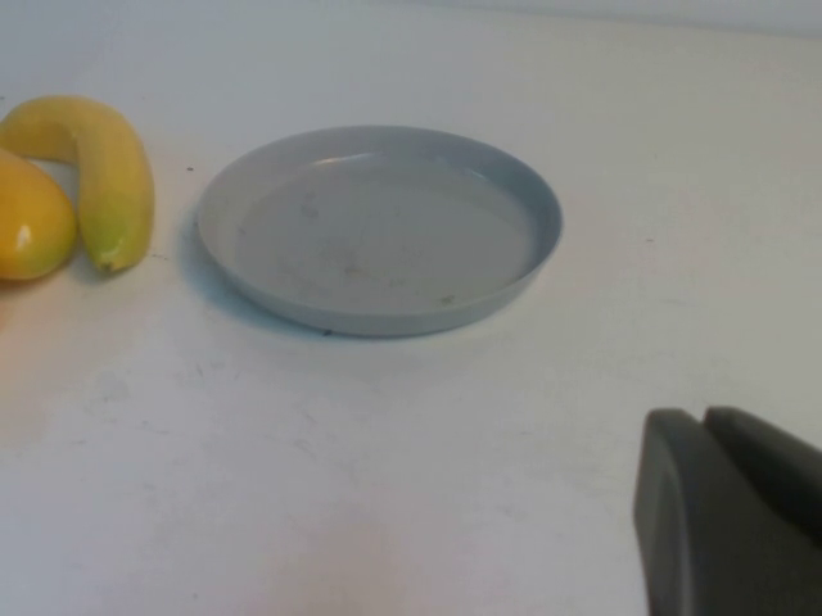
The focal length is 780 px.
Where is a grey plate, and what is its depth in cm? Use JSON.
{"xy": [385, 316], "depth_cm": 34.9}
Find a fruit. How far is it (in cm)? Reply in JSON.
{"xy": [26, 221], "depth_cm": 35.9}
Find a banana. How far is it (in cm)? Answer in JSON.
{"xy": [112, 167], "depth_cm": 40.2}
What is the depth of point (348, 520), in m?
0.283
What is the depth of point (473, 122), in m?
0.550
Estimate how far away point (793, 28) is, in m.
0.728
